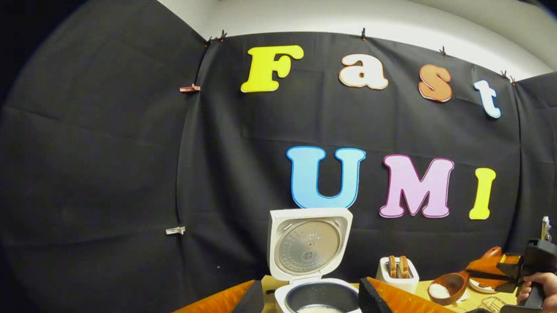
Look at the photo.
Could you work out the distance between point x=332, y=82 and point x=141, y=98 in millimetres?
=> ~817 mm
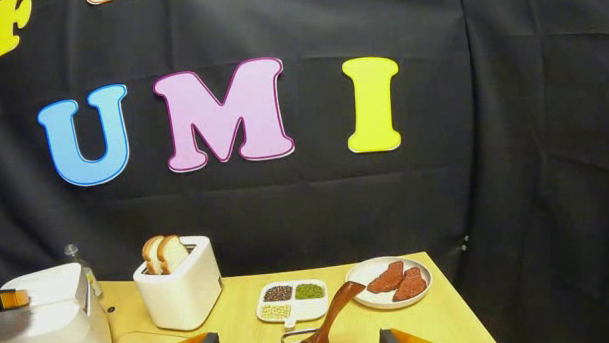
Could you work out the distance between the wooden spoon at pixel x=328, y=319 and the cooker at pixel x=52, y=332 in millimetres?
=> ~447 mm
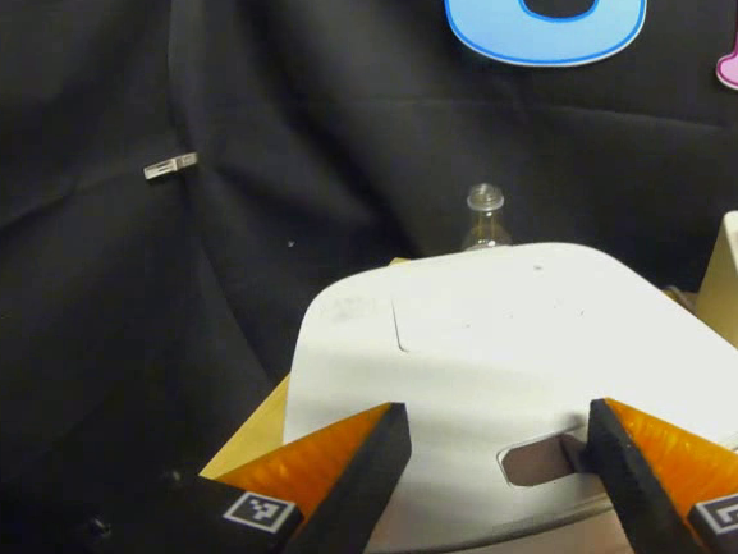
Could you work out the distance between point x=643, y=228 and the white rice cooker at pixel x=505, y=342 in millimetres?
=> ~441 mm
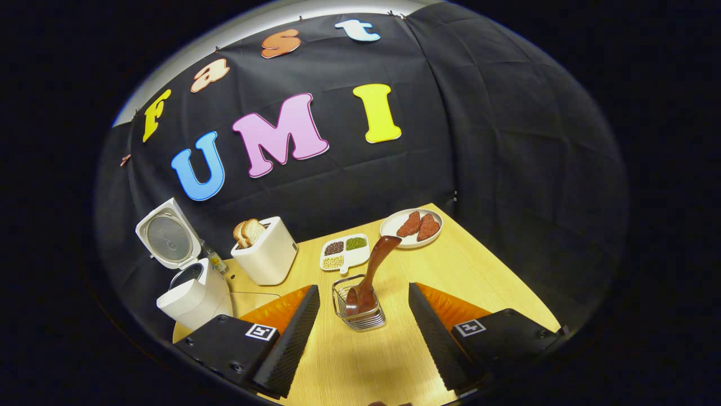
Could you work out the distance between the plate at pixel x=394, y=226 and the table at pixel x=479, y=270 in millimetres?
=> ~328 mm
